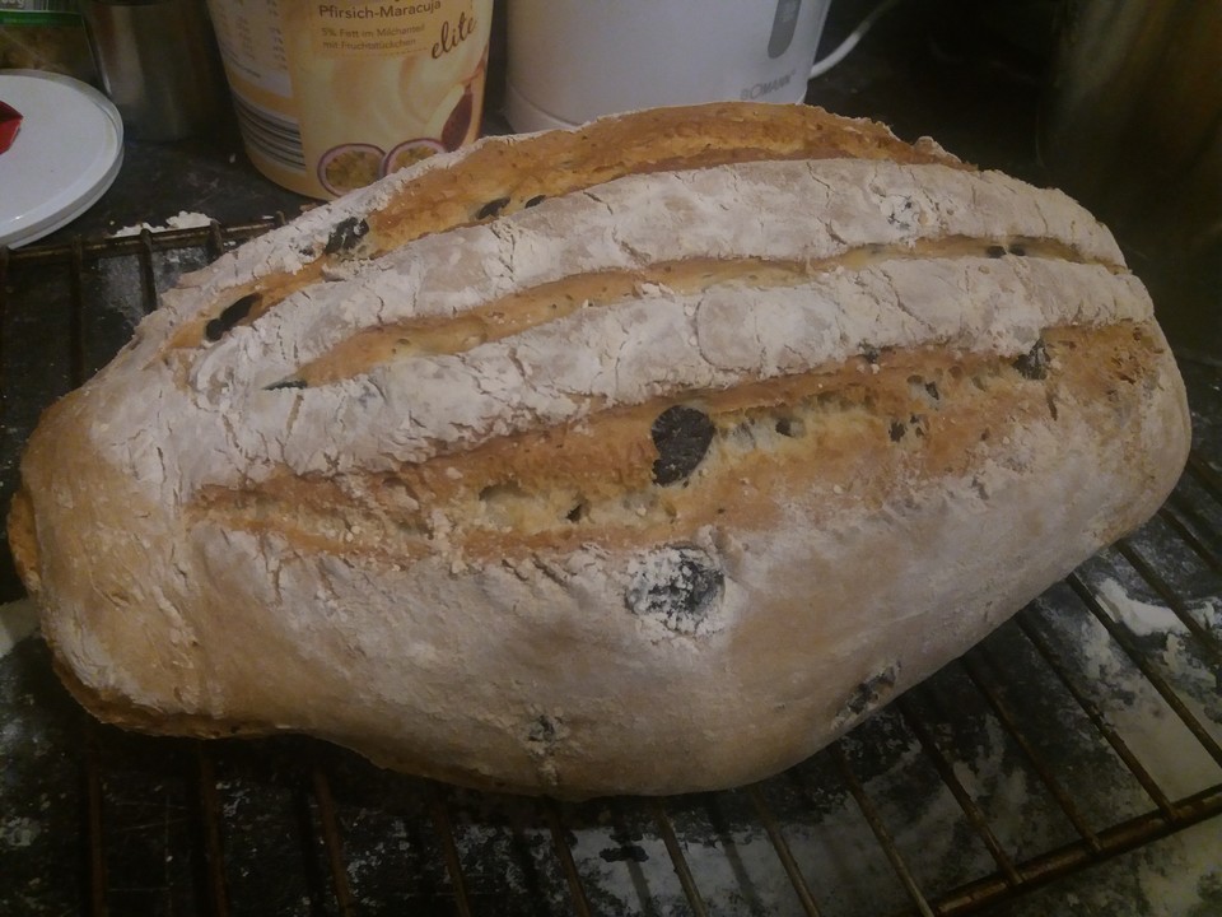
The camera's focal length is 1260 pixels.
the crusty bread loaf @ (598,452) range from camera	12.1 inches
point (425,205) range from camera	13.6 inches
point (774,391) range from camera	12.4 inches
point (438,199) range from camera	13.7 inches
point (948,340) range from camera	12.9 inches
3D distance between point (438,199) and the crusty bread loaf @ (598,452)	3.6 inches
